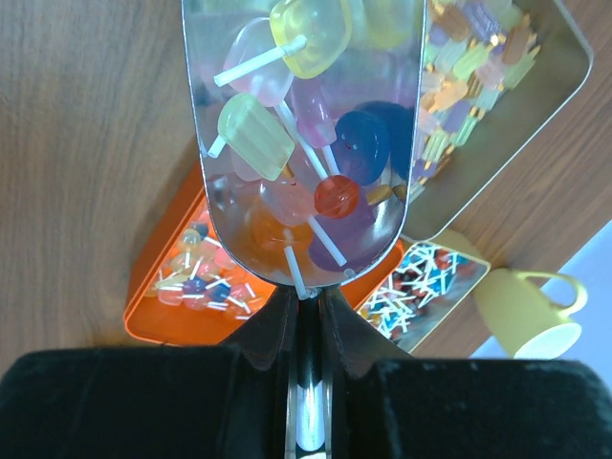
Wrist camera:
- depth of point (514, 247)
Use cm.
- 46 cm
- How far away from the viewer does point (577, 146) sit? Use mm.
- 384 mm
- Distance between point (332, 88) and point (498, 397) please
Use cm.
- 9 cm
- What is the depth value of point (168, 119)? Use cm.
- 27 cm
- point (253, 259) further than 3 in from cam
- Yes
